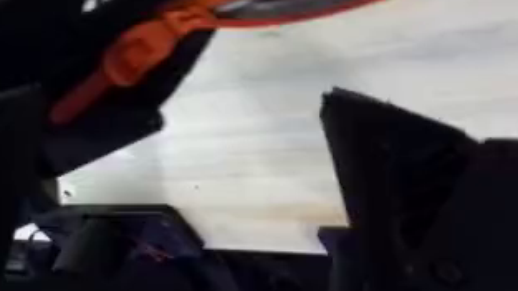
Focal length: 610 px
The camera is 25.5 centimetres above the tabletop.
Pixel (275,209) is 0.0 centimetres above the tabletop.
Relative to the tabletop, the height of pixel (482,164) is 18.2 centimetres.
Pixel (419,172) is 18.3 centimetres above the tabletop.
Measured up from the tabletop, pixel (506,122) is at 0.0 centimetres.
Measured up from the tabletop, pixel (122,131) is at 13.1 centimetres.
